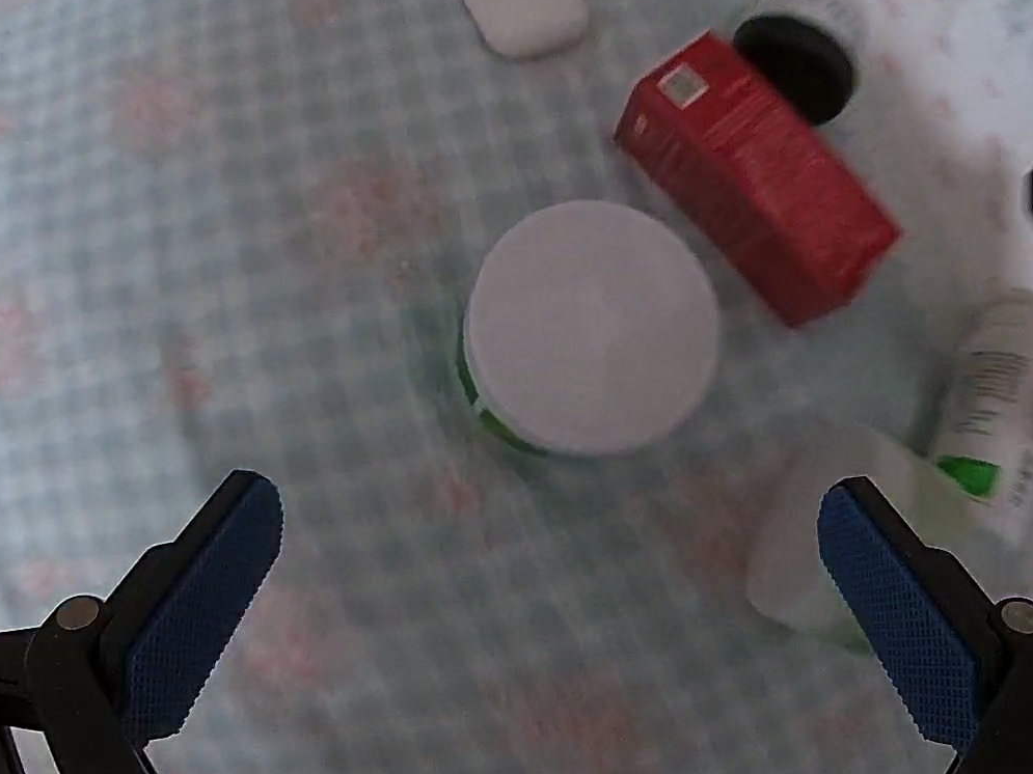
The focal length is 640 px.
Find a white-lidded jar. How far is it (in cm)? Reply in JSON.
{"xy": [591, 343], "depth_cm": 17.2}
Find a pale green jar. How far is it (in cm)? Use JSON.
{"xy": [796, 542], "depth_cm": 19.6}
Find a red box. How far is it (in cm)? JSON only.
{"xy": [761, 181], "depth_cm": 20.5}
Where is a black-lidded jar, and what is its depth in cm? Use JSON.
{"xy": [795, 61], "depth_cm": 22.3}
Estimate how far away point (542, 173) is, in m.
0.242
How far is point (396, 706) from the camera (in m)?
0.180
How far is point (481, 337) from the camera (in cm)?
16.6
